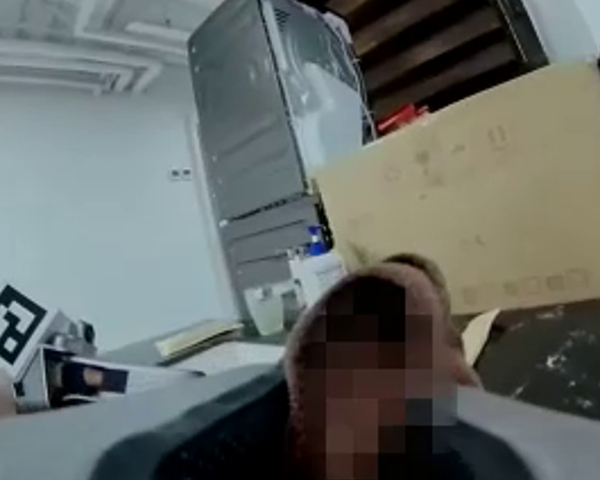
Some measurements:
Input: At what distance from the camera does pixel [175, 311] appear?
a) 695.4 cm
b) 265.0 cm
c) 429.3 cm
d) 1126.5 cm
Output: b) 265.0 cm
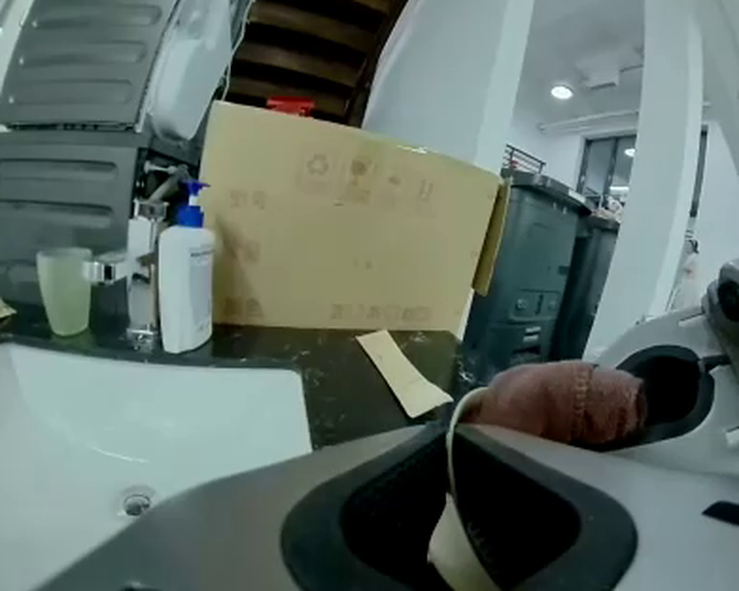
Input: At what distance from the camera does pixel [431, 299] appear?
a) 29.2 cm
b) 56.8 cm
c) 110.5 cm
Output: b) 56.8 cm
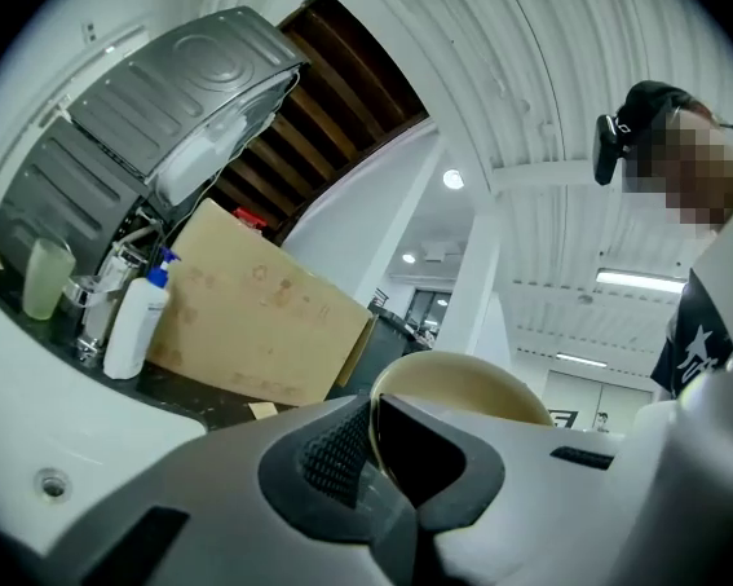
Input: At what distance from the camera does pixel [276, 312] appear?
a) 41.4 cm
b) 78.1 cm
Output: a) 41.4 cm
